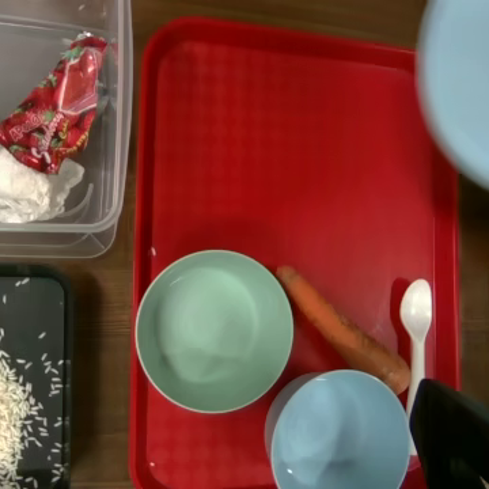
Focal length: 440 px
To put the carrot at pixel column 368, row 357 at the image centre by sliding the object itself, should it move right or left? Left
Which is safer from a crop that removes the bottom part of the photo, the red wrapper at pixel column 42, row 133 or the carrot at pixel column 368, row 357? The red wrapper
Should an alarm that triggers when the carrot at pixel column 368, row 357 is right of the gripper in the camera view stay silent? No
